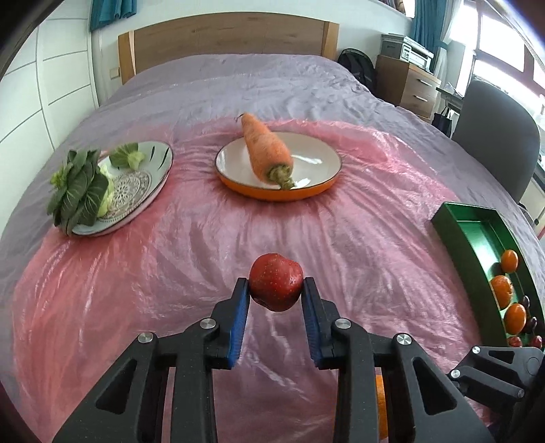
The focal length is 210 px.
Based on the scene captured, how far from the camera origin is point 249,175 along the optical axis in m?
0.24

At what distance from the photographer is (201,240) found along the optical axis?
7.30 inches

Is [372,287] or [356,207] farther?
[356,207]

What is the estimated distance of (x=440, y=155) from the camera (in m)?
0.40

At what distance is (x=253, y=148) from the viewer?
0.797 ft

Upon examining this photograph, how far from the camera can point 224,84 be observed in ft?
2.06

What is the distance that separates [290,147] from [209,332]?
0.29 m

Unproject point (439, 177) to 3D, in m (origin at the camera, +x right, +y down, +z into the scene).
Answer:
(0.315, -0.100, 0.294)

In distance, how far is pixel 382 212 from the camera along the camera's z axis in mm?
217

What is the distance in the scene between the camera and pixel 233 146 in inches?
11.54

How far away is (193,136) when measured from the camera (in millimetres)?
308

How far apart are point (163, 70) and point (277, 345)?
4.198 feet

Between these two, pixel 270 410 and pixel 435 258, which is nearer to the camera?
pixel 270 410

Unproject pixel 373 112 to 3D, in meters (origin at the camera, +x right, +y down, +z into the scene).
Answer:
(0.332, -0.388, 0.555)

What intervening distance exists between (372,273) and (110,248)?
254 mm

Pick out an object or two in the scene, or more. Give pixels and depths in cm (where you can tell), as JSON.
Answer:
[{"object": "dark red apple", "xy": [276, 286], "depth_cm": 10.2}, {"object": "green tray", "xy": [477, 231]}, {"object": "grey plate", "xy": [136, 180], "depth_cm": 26.3}]

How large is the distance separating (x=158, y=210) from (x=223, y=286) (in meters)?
0.12

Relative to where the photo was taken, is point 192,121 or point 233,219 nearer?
point 233,219
